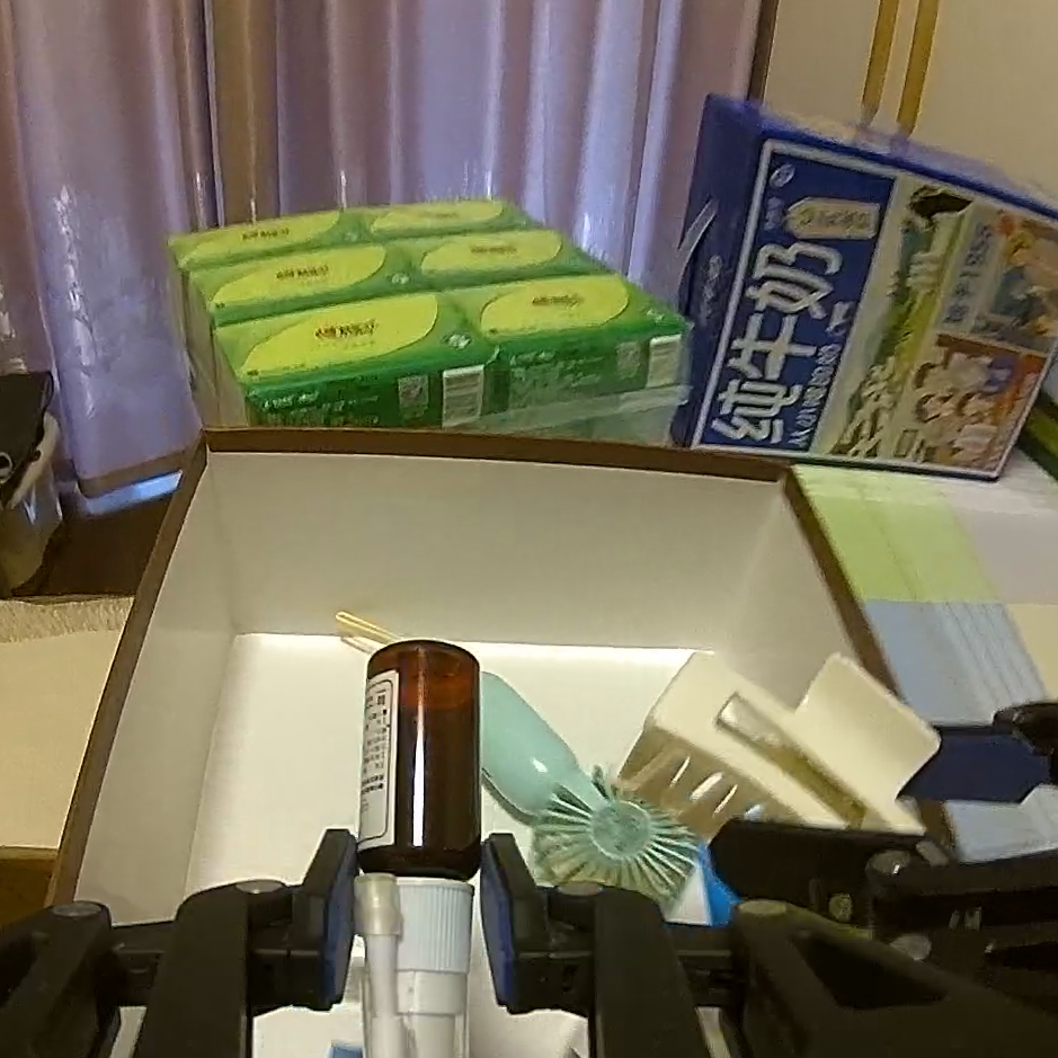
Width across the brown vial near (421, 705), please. around 0.021 m
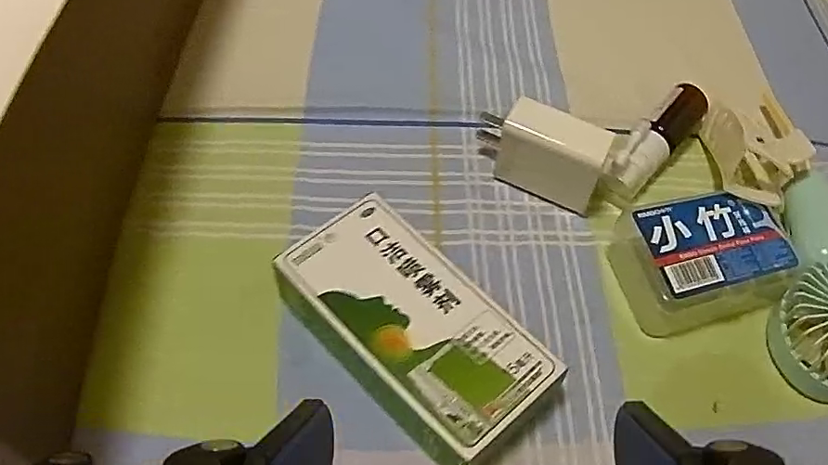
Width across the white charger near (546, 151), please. around 0.043 m
